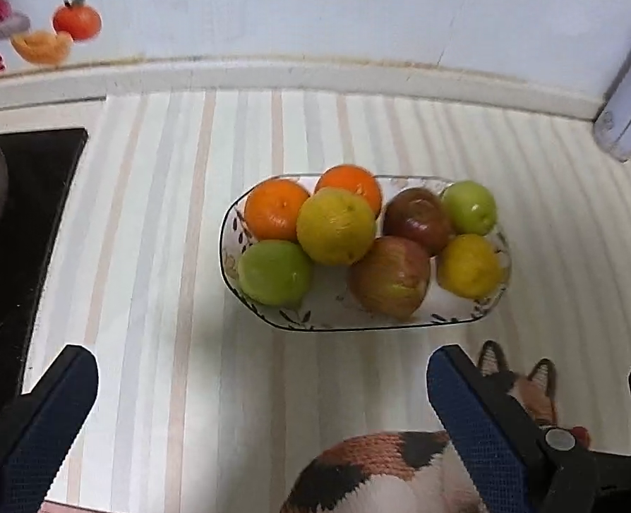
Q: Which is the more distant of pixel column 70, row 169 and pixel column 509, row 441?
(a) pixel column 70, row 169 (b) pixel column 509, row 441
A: a
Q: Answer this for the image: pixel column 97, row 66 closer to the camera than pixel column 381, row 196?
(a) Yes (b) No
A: b
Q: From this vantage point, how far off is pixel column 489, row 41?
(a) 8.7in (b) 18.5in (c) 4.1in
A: b
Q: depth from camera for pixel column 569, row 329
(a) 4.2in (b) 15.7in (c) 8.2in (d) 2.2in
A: b
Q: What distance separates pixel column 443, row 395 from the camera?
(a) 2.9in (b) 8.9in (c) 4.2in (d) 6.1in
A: c
